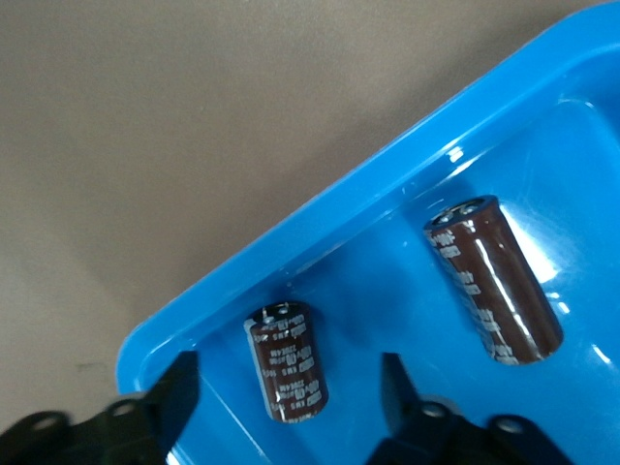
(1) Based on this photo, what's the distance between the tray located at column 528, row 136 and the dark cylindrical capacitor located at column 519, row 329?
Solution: 7 cm
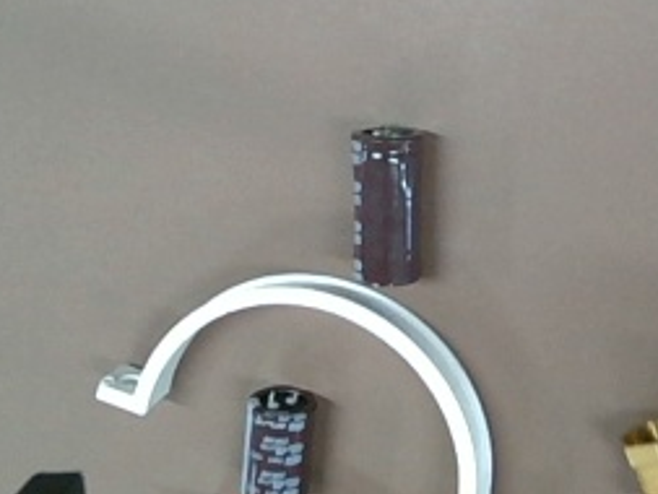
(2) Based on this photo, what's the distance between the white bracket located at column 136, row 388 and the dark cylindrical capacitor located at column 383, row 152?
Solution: 17 cm
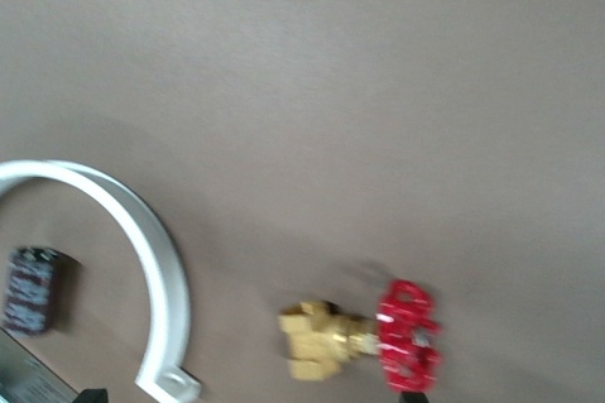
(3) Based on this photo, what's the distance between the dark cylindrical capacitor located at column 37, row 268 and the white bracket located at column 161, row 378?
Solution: 9 cm
